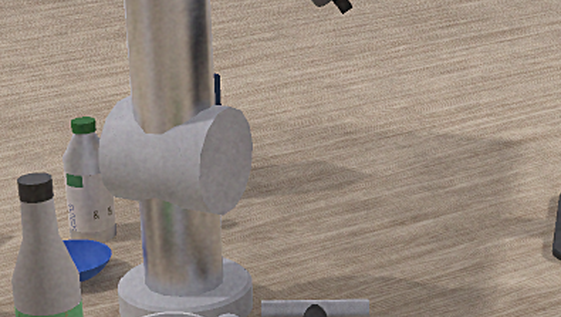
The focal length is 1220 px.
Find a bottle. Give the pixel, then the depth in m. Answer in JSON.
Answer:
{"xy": [48, 314], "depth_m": 1.041}

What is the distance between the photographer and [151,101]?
119.0 centimetres

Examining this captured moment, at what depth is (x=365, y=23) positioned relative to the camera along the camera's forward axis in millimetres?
2540

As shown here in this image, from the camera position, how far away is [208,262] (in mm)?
1254

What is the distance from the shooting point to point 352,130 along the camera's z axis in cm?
187.5

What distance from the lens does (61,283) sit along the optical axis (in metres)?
1.039

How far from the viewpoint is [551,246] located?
1.437m

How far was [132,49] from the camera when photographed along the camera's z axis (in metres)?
1.187

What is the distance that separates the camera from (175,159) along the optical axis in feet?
3.889
